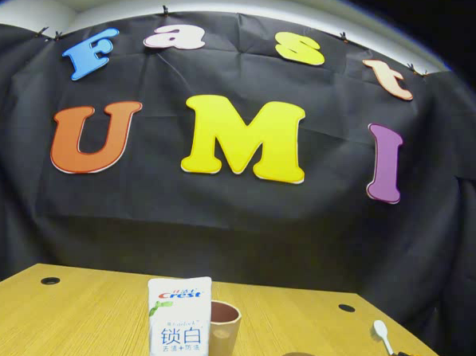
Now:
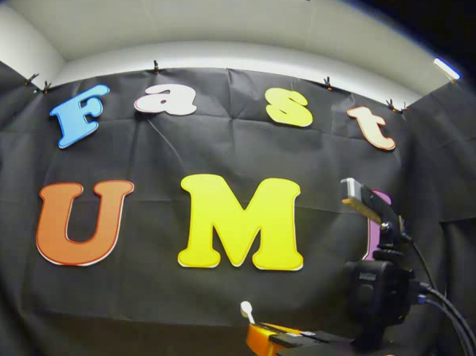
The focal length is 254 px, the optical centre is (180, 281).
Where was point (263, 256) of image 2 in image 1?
[264, 166]
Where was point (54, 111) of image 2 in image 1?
[66, 53]
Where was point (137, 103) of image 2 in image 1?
[146, 41]
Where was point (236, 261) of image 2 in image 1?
[237, 169]
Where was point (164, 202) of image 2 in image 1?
[170, 118]
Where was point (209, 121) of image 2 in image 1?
[217, 54]
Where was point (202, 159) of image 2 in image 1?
[207, 83]
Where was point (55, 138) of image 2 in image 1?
[68, 73]
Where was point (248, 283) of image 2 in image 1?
[248, 191]
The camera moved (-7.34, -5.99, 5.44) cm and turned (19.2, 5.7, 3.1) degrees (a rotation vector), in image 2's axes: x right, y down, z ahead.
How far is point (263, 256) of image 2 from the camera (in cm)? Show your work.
Same point in image 1: (264, 166)
Lens distortion: too large to triangulate
Depth: about 63.4 cm
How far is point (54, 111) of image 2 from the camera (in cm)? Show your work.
Same point in image 1: (66, 53)
Lens distortion: too large to triangulate
Depth: about 65.1 cm
